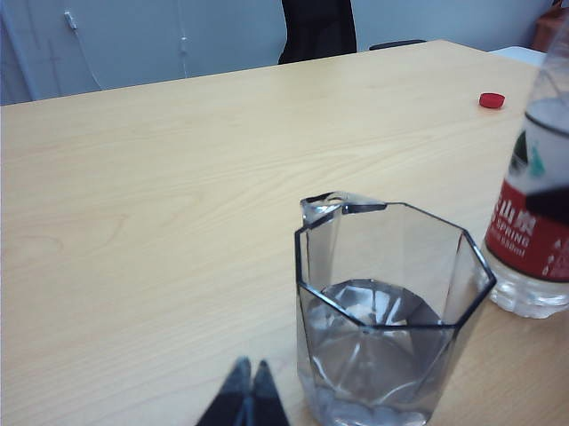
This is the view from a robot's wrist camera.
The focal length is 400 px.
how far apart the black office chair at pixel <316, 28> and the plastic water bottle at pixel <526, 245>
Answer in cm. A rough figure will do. Roughly 141 centimeters.
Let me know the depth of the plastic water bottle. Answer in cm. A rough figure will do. Roughly 24 centimeters.
